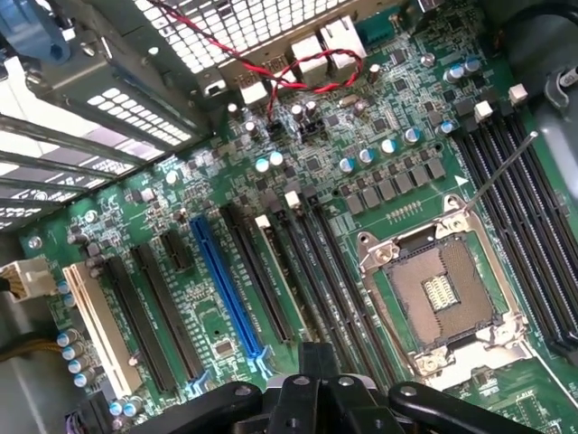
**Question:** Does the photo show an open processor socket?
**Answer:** Yes.

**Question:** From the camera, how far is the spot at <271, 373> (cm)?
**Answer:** Estimated at 20.7 centimetres.

